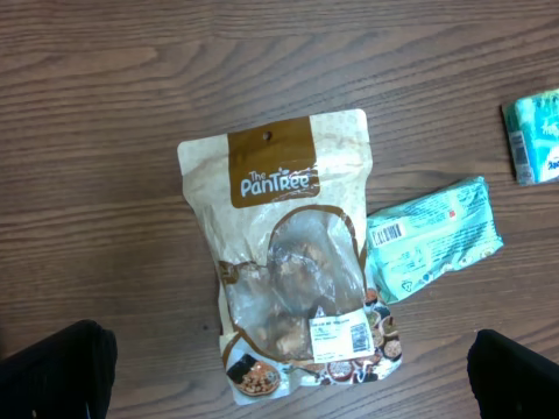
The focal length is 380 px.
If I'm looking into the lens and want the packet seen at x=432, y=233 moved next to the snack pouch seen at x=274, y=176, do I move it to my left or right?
right

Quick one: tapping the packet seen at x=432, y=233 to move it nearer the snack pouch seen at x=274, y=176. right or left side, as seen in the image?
right

